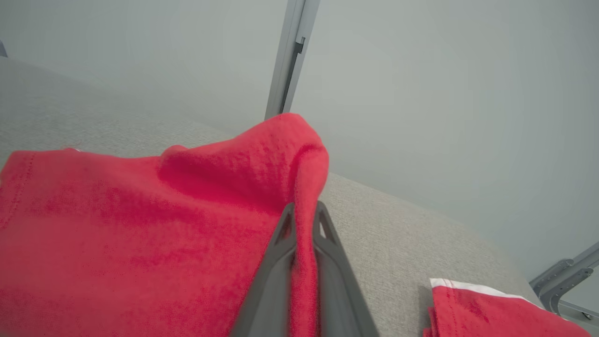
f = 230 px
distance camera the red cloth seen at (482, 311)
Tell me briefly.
From the viewpoint of this photo, the red cloth seen at (482, 311) is 0.173 m away.
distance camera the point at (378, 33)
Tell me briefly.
From the viewpoint of this photo, the point at (378, 33) is 0.502 m away.
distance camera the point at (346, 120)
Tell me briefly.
From the viewpoint of this photo, the point at (346, 120) is 0.614 m away.
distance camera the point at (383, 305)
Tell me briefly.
From the viewpoint of this photo, the point at (383, 305) is 0.194 m away.
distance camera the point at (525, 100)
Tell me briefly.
From the viewpoint of this photo, the point at (525, 100) is 0.490 m away.
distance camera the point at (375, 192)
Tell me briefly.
From the viewpoint of this photo, the point at (375, 192) is 0.359 m away.
